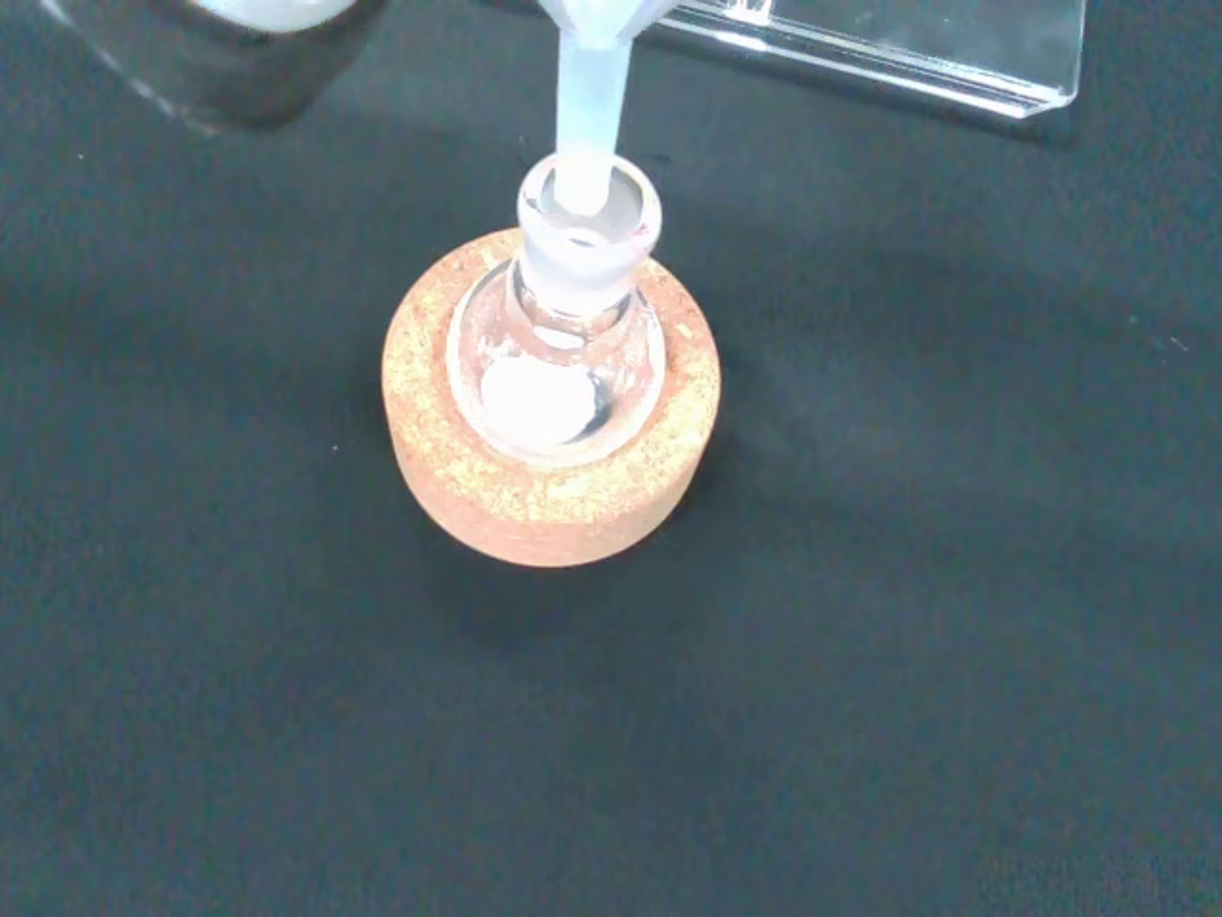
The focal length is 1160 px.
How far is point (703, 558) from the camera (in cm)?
28.5
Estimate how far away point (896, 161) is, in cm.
33.7
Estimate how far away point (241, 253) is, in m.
0.304
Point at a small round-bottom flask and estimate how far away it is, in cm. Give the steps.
Location: (554, 348)
Edges: (455, 312), (653, 312)
Span in the image = 653 - 455 = 198 px
True span ≈ 4.5 cm
Depth = focal length × true span / span in the image = 1160 × 4.5 / 198 = 26.4 cm
